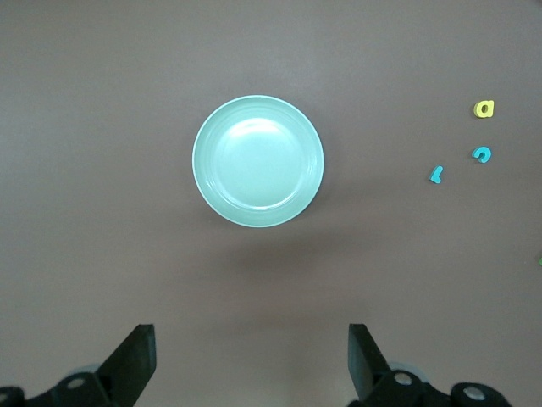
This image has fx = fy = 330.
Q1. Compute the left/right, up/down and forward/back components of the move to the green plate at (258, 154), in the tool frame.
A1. left: 1.3 centimeters, up: 11.2 centimeters, forward: 35.1 centimeters

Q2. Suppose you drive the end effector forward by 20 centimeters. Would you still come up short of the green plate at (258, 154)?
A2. yes

